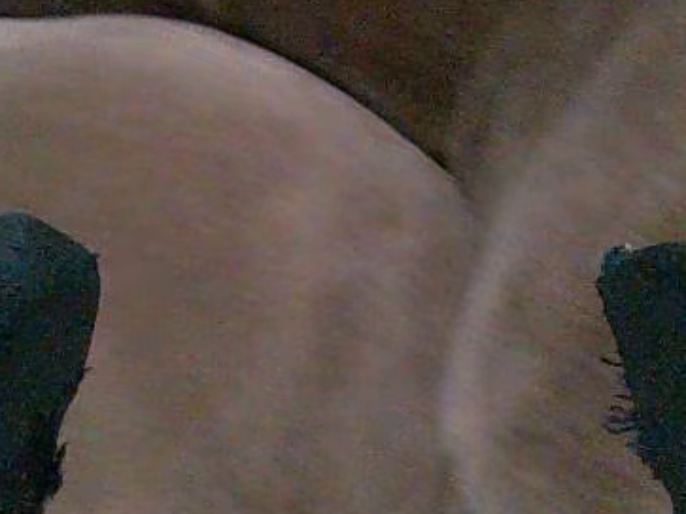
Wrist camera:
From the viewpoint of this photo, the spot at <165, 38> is 671 mm away.
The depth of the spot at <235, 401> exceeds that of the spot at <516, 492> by 70 mm.
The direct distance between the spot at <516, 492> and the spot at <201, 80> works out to 421 mm.
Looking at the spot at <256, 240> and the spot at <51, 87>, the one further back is the spot at <51, 87>.
